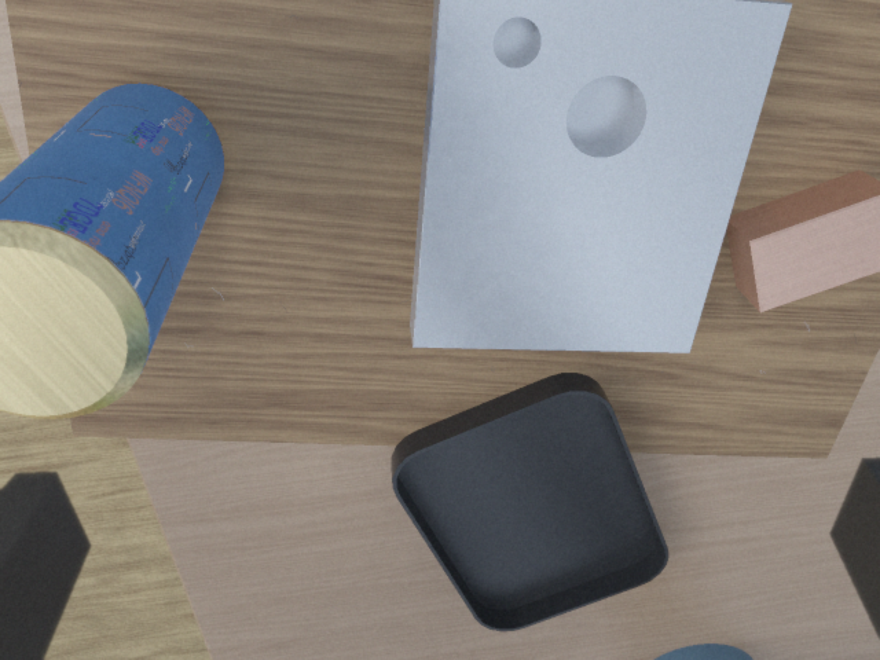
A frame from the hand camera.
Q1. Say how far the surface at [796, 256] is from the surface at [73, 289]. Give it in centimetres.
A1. 27cm

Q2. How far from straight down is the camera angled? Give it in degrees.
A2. 31°

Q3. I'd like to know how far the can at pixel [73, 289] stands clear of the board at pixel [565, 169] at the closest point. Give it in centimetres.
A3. 8cm

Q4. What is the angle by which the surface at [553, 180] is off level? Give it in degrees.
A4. 0°

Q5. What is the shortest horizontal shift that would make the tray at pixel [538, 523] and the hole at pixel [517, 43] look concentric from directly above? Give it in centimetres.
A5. 23cm

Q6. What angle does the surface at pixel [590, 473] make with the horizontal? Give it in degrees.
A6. 0°

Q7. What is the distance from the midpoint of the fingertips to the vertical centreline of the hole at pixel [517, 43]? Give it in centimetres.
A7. 5cm

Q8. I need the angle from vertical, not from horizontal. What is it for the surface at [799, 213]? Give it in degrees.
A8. 0°

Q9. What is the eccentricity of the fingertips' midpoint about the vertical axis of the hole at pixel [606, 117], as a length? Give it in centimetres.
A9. 8cm

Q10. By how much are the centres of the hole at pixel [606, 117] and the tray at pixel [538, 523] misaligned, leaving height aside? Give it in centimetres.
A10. 21cm

